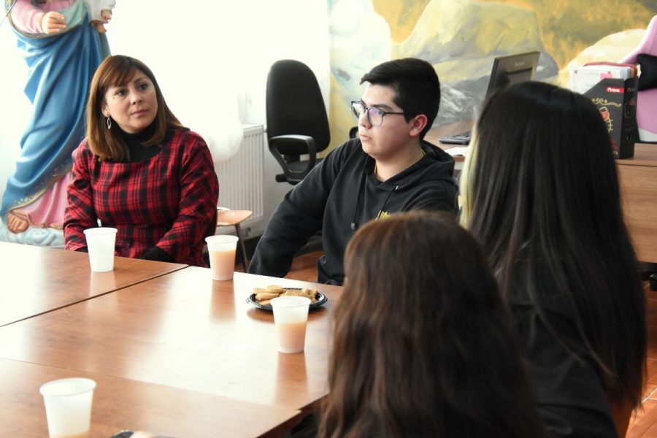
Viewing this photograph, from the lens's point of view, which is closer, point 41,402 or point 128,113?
point 41,402

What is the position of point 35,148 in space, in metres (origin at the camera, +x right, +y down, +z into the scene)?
(-1.26, -0.30, 3.72)

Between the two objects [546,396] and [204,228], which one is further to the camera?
[204,228]

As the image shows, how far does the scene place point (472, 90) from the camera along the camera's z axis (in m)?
5.12

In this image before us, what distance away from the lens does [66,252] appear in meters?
2.49

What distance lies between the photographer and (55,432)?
4.09 feet

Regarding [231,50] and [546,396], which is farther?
[231,50]

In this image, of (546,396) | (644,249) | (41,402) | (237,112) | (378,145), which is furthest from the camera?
(237,112)

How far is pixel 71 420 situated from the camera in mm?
1238

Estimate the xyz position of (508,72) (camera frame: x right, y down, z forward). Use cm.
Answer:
(78, -63, 374)

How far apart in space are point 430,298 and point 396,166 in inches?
59.8

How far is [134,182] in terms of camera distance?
2764mm

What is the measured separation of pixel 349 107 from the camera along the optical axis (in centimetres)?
545

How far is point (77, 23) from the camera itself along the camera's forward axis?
11.9ft

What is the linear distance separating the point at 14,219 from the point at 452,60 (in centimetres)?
267

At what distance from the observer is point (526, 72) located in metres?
3.98

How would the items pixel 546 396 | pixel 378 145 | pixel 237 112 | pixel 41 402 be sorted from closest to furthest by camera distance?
pixel 546 396 → pixel 41 402 → pixel 378 145 → pixel 237 112

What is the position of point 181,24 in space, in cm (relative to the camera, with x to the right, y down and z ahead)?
(-76, -100, 444)

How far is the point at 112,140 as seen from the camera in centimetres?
282

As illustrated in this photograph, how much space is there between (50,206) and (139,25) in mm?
1077

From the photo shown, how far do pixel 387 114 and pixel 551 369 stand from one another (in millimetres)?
1388

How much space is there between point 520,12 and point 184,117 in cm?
199

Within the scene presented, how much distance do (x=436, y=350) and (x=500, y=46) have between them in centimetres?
429
